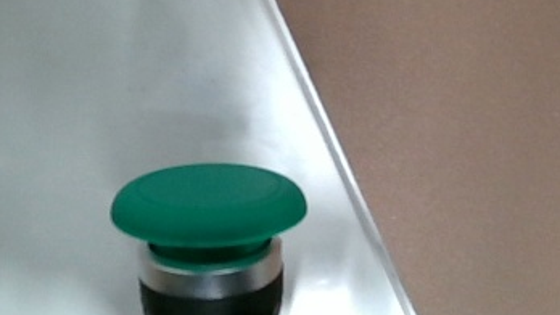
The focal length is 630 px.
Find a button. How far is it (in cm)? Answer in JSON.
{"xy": [208, 222], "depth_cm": 12.8}
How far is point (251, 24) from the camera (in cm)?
22.8
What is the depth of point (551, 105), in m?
0.249
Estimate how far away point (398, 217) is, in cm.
24.7
